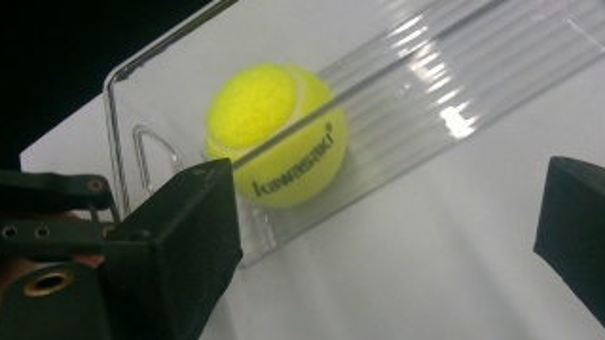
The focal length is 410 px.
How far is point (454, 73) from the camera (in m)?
0.228
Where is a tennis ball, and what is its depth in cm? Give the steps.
Location: (272, 94)
Endpoints: (234, 78), (322, 190)
Apparent size = sqrt((322 - 234)^2 + (190 - 78)^2) = 142 px
Actual size ≈ 6.5 cm
Distance from the camera = focal length * actual size / apparent size = 410 * 6.5 / 142 = 18.8 cm
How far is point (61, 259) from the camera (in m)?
0.172
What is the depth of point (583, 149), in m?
0.188
